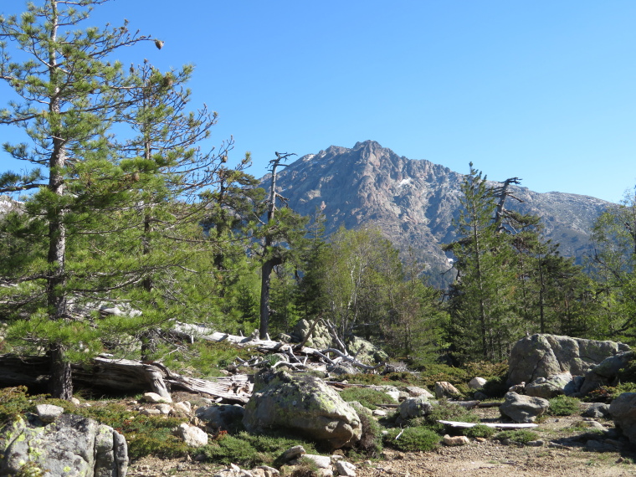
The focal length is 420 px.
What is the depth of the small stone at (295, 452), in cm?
633.2
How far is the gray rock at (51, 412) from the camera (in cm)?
469.5
